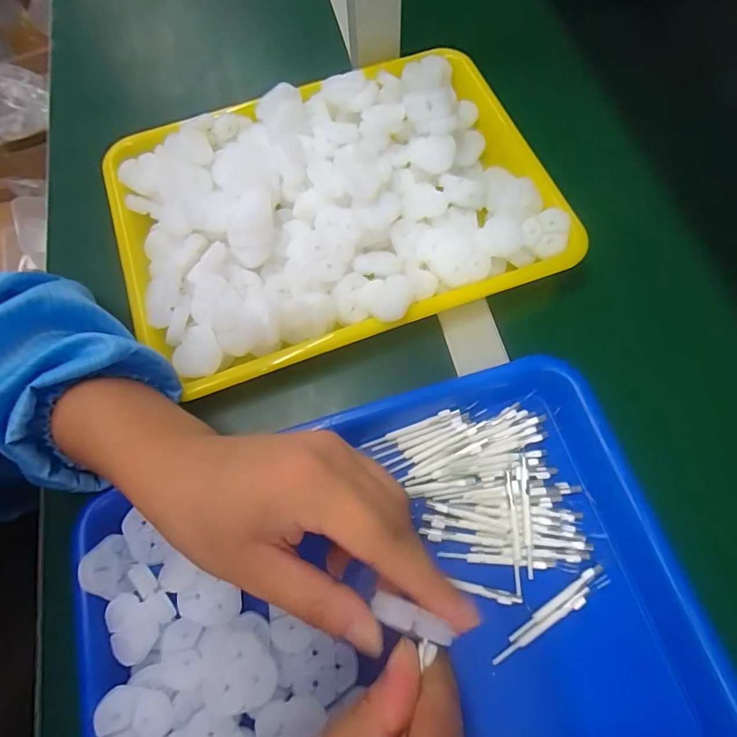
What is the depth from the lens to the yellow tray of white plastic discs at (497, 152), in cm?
35.4
